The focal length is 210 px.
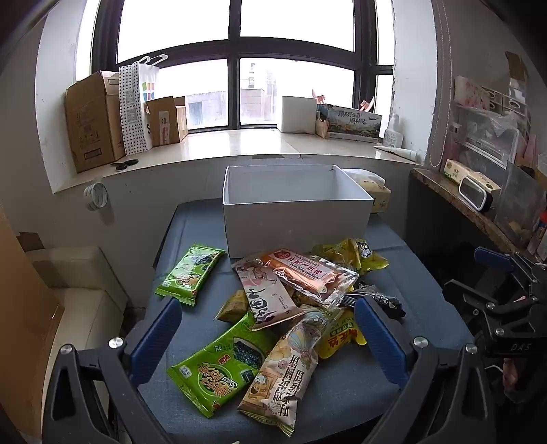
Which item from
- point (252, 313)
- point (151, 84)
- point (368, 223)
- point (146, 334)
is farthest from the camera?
point (151, 84)

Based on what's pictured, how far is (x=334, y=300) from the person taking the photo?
25.5 centimetres

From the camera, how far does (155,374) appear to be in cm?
21.2

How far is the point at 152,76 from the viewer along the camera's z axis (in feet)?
2.08

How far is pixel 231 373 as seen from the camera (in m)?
0.21

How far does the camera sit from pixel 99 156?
23.09 inches

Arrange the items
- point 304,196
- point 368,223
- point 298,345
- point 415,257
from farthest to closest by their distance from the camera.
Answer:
point 304,196, point 368,223, point 415,257, point 298,345

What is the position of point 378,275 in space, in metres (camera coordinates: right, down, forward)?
(0.214, 0.076, 0.371)

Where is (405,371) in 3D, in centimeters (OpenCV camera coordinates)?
(5.0, 4.9, 5.3)

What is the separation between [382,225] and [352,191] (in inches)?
6.24

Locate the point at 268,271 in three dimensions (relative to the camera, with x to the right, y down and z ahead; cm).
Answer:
(-0.1, 5.5, 33.2)

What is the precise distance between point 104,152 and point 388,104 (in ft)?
4.32

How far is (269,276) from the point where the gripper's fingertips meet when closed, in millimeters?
194

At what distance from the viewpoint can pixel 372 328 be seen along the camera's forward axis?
8.5cm

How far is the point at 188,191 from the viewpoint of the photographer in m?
0.58

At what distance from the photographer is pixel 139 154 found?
26.13 inches

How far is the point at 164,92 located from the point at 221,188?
2.464 feet

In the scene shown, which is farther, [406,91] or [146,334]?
[406,91]

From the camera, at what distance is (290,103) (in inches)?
31.14

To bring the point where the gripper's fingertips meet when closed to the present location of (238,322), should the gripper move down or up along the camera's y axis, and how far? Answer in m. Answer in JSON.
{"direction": "down", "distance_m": 0.078}

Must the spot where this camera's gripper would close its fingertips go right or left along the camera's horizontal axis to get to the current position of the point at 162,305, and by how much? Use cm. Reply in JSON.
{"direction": "left", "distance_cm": 5.2}

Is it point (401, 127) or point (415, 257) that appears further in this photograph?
point (401, 127)

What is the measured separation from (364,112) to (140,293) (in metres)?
1.33

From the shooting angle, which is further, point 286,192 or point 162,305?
point 286,192

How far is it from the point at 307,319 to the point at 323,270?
0.08 meters

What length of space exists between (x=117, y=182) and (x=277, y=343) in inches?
24.85

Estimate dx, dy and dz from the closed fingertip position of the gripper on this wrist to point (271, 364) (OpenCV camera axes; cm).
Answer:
(0.3, 11.2, 7.9)
